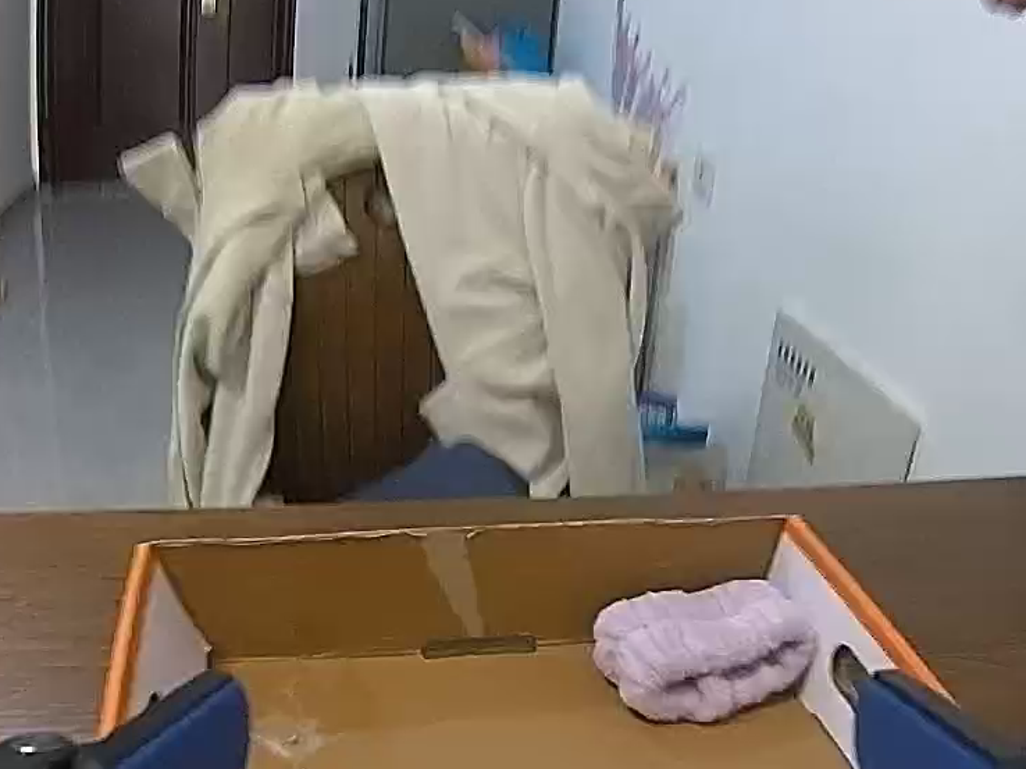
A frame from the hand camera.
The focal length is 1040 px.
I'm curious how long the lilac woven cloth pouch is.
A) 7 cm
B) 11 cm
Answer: B) 11 cm
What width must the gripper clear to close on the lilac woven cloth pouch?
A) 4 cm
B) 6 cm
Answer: B) 6 cm
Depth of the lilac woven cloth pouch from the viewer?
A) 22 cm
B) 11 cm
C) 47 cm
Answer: C) 47 cm
